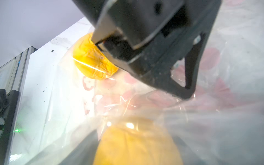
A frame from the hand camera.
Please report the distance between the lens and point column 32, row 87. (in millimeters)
I'd say 233 mm.
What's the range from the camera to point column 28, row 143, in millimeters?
Point column 28, row 143 sits about 158 mm away.
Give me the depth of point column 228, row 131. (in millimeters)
The camera is 92 mm from point column 228, row 131.
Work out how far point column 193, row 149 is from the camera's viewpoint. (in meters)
Its depth is about 0.093 m.
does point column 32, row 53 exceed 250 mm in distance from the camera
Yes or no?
Yes.
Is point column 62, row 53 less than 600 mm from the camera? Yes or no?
Yes.
